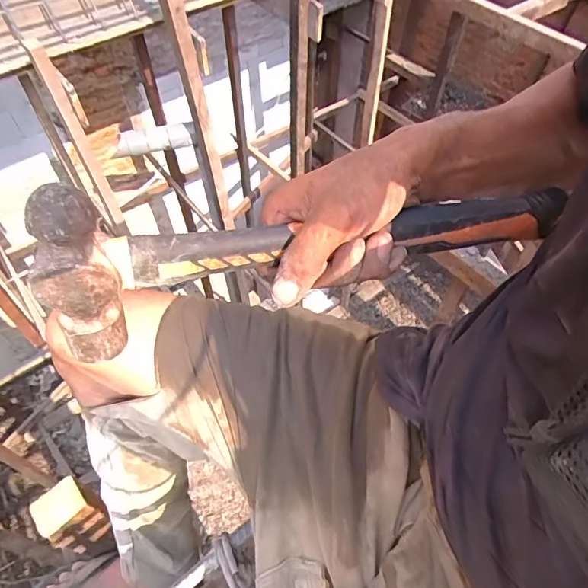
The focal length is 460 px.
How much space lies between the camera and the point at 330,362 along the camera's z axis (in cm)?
43.2

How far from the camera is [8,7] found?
1554mm

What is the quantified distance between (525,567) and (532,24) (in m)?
2.302

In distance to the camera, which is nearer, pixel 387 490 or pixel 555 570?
pixel 555 570

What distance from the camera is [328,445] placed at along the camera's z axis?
1.268 feet

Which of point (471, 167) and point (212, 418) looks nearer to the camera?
point (471, 167)

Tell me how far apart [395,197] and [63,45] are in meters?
1.926

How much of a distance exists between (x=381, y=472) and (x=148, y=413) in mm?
247

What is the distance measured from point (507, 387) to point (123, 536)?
0.566m

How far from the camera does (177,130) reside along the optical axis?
7.010 feet

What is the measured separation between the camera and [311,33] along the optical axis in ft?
6.794

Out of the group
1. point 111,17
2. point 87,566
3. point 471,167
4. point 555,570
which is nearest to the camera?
point 555,570

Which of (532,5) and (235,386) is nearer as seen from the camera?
(235,386)

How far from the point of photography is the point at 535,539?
0.238m

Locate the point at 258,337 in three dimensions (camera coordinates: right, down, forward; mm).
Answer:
(-34, 42, 448)

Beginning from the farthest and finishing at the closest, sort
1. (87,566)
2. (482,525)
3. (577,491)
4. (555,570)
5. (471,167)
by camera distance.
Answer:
(87,566), (471,167), (482,525), (555,570), (577,491)

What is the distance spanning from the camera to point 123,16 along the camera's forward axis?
1836 mm

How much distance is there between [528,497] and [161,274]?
236 millimetres

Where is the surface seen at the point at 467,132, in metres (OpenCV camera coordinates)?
(0.121, -0.113, 0.322)

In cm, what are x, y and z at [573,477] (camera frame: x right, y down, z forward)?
(10.2, 6.8, 16.9)

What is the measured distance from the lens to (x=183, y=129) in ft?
7.002

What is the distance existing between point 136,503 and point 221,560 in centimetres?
18.6

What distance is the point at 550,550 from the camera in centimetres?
23.2
